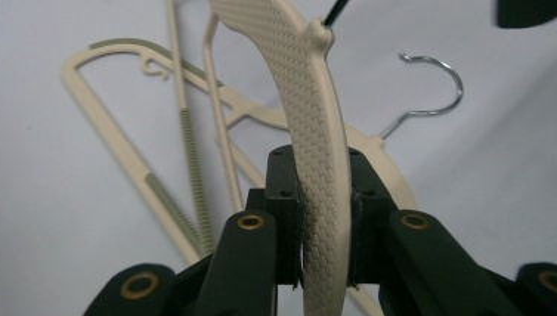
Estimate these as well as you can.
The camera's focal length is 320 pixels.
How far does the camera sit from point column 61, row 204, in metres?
0.198 metres
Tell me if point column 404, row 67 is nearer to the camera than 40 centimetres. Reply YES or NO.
YES
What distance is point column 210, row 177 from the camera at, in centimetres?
19.6 centimetres
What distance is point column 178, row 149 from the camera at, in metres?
0.207 metres
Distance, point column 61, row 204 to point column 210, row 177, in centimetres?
9.4 centimetres
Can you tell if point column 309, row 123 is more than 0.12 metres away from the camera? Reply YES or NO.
NO
